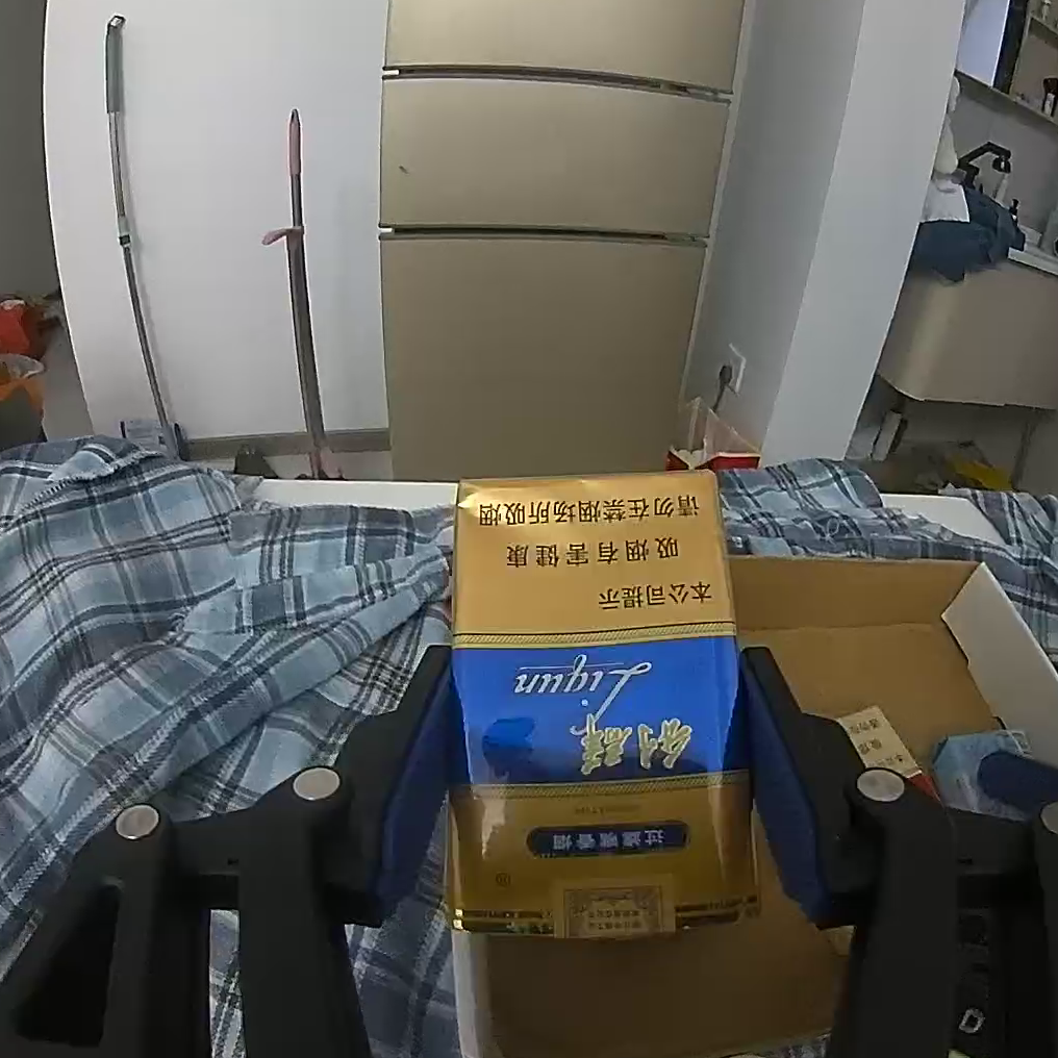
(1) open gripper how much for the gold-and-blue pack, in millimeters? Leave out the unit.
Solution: 49
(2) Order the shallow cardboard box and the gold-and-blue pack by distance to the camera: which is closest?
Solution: gold-and-blue pack
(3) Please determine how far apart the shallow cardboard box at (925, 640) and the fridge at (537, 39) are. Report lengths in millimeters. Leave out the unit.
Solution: 878
